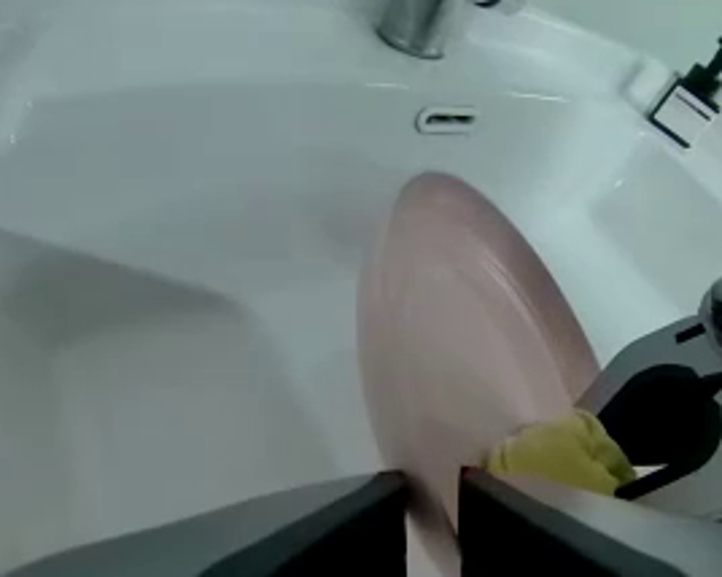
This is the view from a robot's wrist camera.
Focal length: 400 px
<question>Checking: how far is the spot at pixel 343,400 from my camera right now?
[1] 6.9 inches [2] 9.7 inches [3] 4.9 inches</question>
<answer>2</answer>
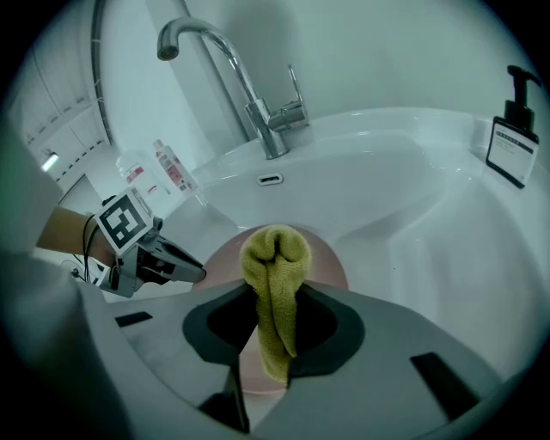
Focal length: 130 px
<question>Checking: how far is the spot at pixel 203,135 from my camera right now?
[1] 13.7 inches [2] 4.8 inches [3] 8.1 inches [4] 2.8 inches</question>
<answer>1</answer>
